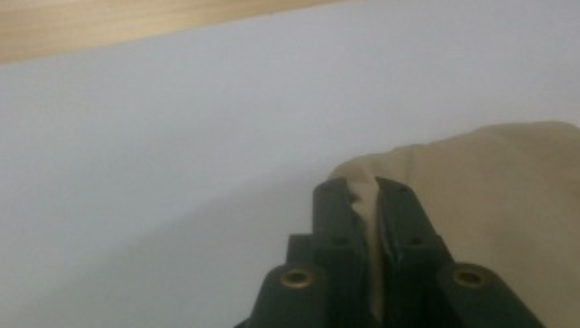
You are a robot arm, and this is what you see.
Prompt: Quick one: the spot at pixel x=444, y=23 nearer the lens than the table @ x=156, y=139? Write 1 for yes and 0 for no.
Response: 0

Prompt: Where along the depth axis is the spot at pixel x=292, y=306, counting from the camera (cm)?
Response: about 6 centimeters

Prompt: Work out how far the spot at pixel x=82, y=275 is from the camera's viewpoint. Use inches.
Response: about 6 inches

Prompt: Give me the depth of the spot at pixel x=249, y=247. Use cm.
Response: about 17 centimeters

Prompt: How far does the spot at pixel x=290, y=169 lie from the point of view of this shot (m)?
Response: about 0.20 meters

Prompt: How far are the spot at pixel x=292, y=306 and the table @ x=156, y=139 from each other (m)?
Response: about 0.15 meters

